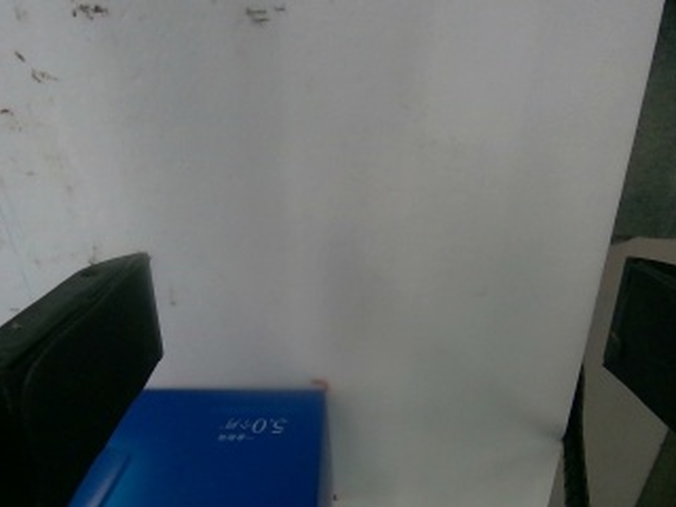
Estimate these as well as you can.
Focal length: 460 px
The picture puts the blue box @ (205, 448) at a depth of 0.222 m.
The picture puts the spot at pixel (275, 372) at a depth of 0.256 m.
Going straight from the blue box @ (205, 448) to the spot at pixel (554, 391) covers 0.191 m.
